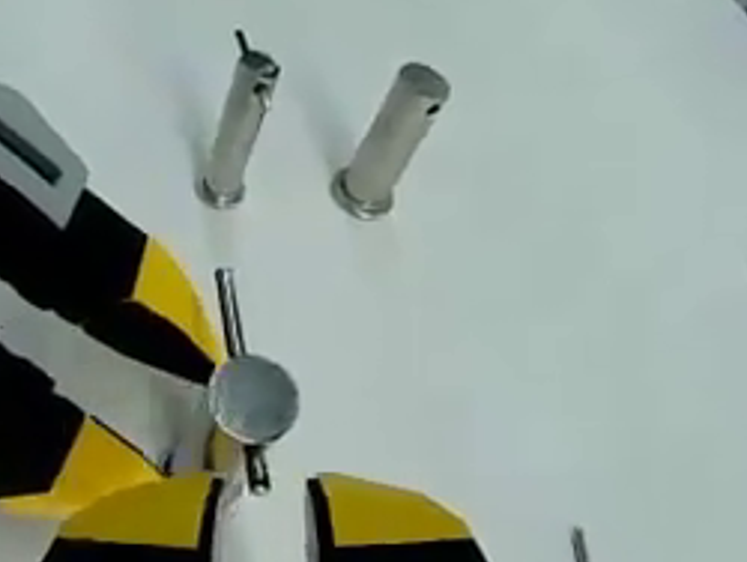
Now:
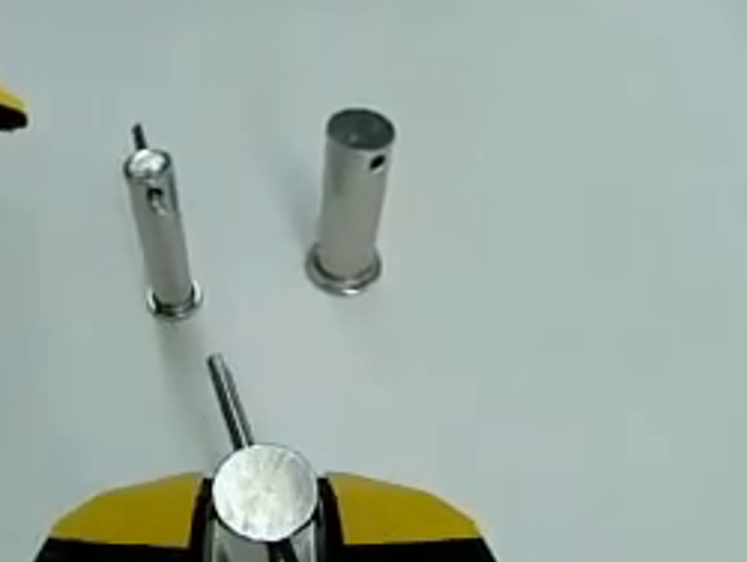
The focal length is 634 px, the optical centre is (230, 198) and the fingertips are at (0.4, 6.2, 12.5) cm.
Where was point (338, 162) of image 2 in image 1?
[398, 104]
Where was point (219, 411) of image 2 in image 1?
[220, 319]
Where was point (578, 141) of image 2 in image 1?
[553, 146]
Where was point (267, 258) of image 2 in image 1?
[298, 171]
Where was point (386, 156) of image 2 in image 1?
[439, 108]
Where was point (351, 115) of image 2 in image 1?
[416, 67]
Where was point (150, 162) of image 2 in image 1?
[267, 64]
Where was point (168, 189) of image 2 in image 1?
[269, 90]
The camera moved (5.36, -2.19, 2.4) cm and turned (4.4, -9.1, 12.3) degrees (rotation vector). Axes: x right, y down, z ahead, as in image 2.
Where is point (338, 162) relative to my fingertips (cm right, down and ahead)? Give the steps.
In image 1: (398, 104)
Lens distortion: small
Without the rotation = (398, 104) rotated by (-4.4, 9.1, -12.3) degrees = (488, 103)
Shift in x = 488 - 338 = 150 px
Pixels from centre = 488 - 230 = 258 px
Depth = (focal length × move right - pixels from centre × move ahead) / shift = (634 × 5.36 - 258 × 2.4) / 150 = (3398.24 - 619.2) / 150 = 2779.04 / 150 = 18.5 cm
Right of the camera = (x - centre x) × depth / focal length = (338 - 230) × 18.5 / 634 = 3.2 cm
Down from the camera = (y - centre y) × depth / focal length = (162 - 198) × 18.5 / 634 = -1.1 cm
Offset = (right, down, depth) - fingertips = (3.2, -1.1, 18.5) - (0.4, 6.2, 12.5) = (2.8, -7.3, 6.0) cm
Is that point where the fingertips would close? no
